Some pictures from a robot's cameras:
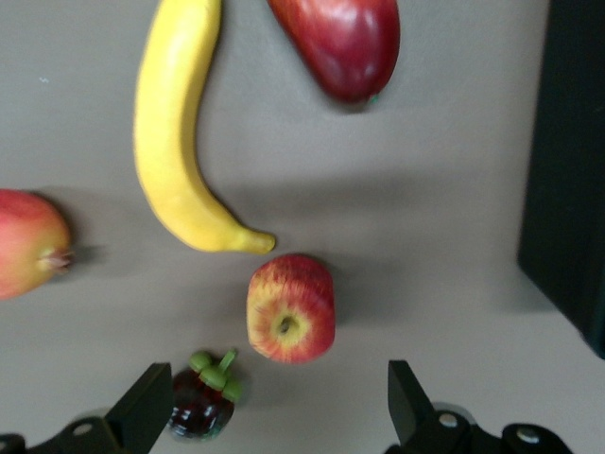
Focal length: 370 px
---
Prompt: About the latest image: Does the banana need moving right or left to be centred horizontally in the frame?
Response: right

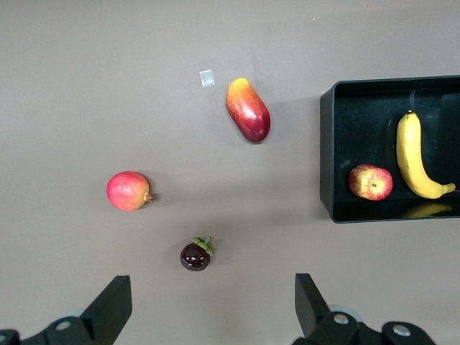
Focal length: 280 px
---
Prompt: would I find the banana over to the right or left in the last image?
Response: right

